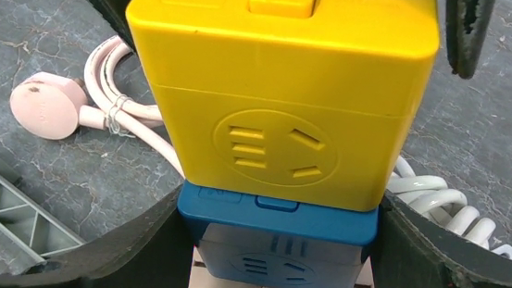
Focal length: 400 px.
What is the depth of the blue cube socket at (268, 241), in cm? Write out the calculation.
True span ~ 5.4 cm
Endpoints: (190, 230), (367, 255)
Span in pixels = sqrt((367 - 190)**2 + (255 - 230)**2) = 179 px
Distance = focal length * true span / span in pixels = 400 * 5.4 / 179 = 12.1 cm
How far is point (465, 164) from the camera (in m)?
0.227
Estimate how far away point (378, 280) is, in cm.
12.3
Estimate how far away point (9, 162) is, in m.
0.230
